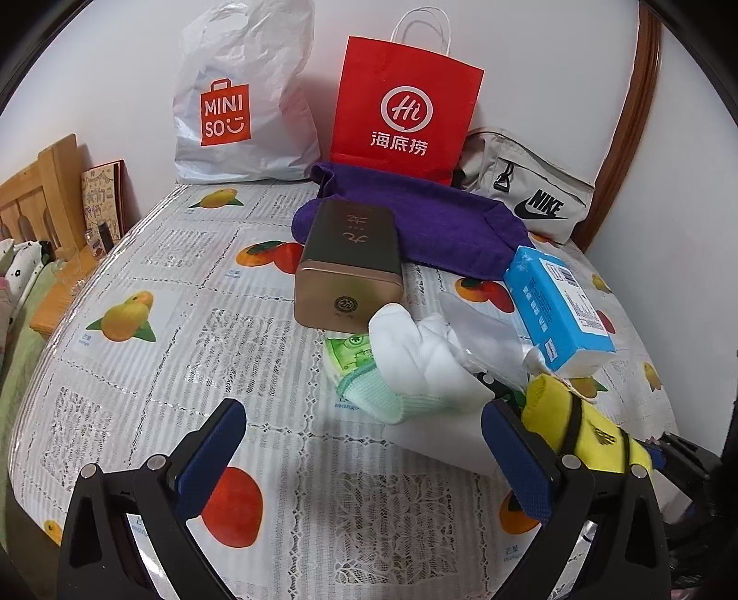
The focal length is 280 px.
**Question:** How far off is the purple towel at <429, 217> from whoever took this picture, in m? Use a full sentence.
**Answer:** The estimated depth of the purple towel at <429, 217> from the camera is 0.41 m.

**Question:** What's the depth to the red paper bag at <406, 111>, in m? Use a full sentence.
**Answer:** The depth of the red paper bag at <406, 111> is 0.36 m.

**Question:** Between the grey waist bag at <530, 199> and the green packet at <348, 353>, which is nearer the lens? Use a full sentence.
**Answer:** Depth-wise, of the green packet at <348, 353> and the grey waist bag at <530, 199>, the nearer is the green packet.

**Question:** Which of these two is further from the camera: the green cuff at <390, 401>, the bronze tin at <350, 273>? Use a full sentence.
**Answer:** Between the bronze tin at <350, 273> and the green cuff at <390, 401>, the one that lies farther from the camera is the bronze tin.

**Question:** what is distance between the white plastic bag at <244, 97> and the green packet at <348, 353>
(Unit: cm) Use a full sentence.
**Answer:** The vector from the white plastic bag at <244, 97> to the green packet at <348, 353> has a length of 37 cm.

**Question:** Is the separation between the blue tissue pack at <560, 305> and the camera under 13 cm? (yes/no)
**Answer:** No

